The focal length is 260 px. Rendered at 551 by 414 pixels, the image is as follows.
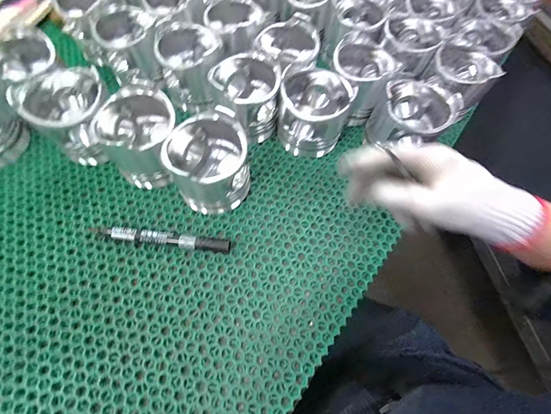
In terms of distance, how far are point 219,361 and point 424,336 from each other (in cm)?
34.7

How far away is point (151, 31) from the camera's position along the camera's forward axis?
349mm

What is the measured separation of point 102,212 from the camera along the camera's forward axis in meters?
0.327

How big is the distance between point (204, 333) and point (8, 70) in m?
0.427

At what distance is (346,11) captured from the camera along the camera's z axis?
0.431m

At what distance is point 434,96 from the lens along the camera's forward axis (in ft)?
1.144

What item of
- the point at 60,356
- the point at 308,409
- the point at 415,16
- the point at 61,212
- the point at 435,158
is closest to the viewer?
the point at 435,158

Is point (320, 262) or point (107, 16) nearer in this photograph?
point (320, 262)

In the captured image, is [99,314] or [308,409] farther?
[308,409]

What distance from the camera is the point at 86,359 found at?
10.23 inches

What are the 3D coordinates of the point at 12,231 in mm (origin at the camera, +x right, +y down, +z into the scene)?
(-310, 28, 311)

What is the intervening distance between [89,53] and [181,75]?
21.7cm

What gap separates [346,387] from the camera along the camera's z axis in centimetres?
35.1

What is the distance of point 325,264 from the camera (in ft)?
1.035

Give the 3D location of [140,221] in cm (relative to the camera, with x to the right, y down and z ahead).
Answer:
(-16.5, 1.7, 32.4)

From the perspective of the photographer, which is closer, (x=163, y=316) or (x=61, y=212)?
(x=163, y=316)

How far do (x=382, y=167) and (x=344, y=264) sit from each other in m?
0.141

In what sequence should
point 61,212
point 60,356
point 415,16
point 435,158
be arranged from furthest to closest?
1. point 415,16
2. point 61,212
3. point 60,356
4. point 435,158

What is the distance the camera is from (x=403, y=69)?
40.9 centimetres

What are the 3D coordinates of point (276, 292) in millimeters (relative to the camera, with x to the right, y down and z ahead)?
(1, 97, 299)

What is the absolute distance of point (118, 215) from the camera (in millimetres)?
325

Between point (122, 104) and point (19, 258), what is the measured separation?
210 mm

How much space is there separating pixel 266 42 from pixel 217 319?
14.49 inches
